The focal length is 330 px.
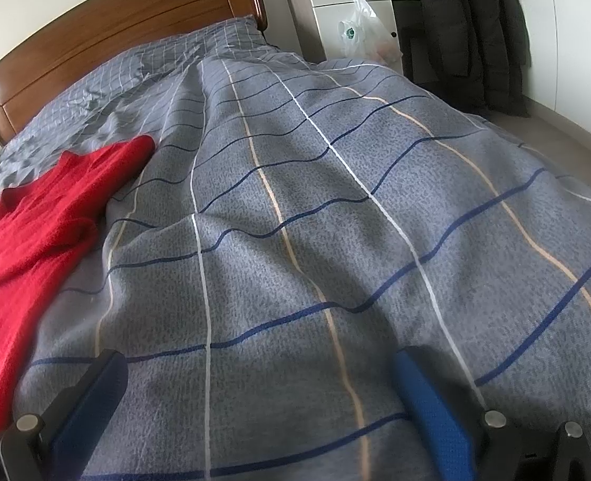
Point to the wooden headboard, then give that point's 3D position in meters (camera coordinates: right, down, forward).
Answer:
(115, 34), at (-0.877, -1.088, 1.235)

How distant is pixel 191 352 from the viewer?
0.111 meters

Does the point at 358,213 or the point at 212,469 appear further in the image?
the point at 358,213

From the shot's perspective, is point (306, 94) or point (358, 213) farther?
point (306, 94)

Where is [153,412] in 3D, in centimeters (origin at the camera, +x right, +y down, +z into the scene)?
(-4.7, 5.8, 9.1)

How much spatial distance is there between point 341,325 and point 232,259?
0.059 meters

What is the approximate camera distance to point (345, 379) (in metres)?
0.092

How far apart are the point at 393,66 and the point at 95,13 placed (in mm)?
1550

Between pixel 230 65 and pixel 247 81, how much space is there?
12.6 centimetres

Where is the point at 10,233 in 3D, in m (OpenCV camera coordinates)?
(-0.287, -0.012, 0.236)

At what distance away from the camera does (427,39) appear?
1.291m

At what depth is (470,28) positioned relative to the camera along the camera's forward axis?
1.117 metres

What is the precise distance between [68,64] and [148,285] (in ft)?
6.029

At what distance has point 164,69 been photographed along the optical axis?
1.042 meters

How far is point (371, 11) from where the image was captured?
115.9 cm

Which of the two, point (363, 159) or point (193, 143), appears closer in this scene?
point (363, 159)

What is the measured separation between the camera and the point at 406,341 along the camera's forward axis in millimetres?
100

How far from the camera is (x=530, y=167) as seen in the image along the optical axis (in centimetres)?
12.2
